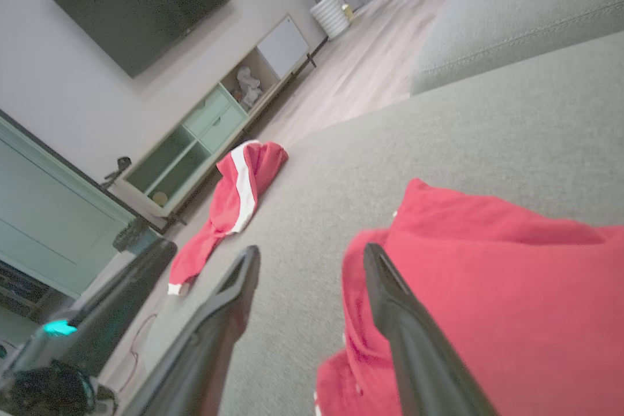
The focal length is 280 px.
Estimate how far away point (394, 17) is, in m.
2.161
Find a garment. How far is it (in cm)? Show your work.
Position in the image: (250, 165)
Edge pixels: (170, 293), (262, 144)
Span in the image = sqrt((262 - 170)**2 + (293 - 144)**2) = 175 px
Real span ~ 27.5 cm
Distance = focal length * real span / span in the image = 280 * 27.5 / 175 = 44.0 cm
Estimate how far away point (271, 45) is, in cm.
234.7
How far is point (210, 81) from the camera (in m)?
2.401
